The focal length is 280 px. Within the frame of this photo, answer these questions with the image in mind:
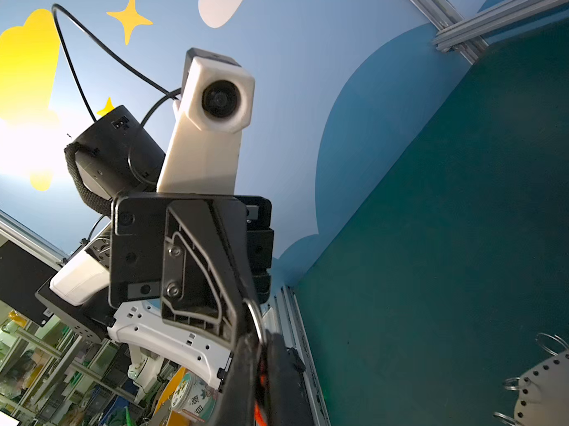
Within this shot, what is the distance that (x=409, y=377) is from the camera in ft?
1.248

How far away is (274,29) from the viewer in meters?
0.622

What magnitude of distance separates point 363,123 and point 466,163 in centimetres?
26.5

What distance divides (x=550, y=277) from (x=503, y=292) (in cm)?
4.4

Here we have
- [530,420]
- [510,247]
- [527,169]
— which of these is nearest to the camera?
[530,420]

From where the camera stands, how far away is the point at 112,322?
15.60 inches

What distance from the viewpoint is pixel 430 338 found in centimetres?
38.5

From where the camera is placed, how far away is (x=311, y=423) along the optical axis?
0.068 meters

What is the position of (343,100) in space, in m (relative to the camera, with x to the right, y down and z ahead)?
(0.144, -0.262, 0.686)

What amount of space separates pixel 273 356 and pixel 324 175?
0.668m

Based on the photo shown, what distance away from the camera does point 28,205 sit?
2.135 ft

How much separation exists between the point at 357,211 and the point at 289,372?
654mm

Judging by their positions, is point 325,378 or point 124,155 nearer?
point 124,155

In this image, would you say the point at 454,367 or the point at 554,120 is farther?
the point at 554,120

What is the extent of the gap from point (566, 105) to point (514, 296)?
27.4 cm

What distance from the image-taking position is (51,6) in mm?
541

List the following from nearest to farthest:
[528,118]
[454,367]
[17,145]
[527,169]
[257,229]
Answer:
[257,229] → [454,367] → [527,169] → [528,118] → [17,145]

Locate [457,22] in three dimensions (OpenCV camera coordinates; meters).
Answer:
(0.375, -0.390, 0.616)

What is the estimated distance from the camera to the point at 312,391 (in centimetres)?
49.8

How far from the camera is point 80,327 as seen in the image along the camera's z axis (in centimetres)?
38.3

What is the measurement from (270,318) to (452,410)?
47.6 cm

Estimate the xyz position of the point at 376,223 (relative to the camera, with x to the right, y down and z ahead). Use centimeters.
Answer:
(19.2, 1.8, 61.8)
